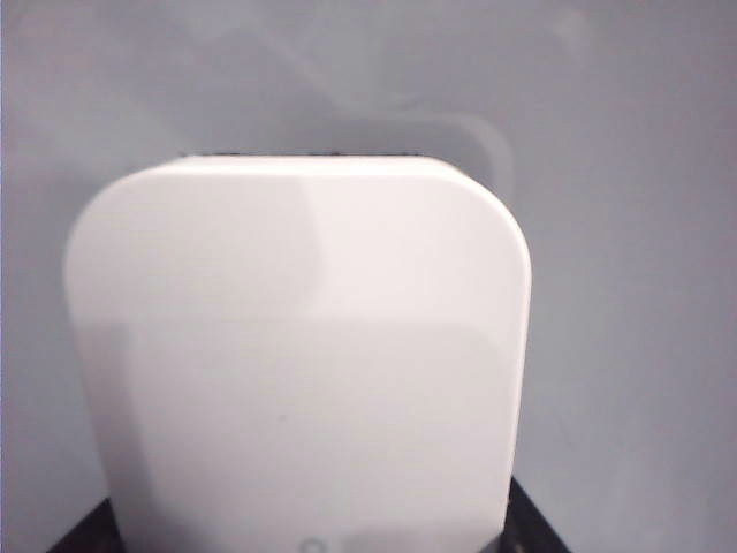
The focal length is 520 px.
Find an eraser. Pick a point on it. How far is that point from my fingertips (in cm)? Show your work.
Where the fingertips would meet: at (326, 478), depth ~ 9.6 cm
Eraser: at (301, 346), depth ~ 7.6 cm
Forward = object depth - fingertip depth = 7.6 - 9.6 = -2.0 cm
Right of the fingertips ~ -0.2 cm
Down from the fingertips ~ -2.7 cm
Total distance = sqrt(forward**2 + right**2 + down**2) = sqrt((-2.0)**2 + (-0.2)**2 + (-2.7)**2) = 3.4 cm
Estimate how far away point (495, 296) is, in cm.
7.4
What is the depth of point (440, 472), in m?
0.08
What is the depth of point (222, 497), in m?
0.08
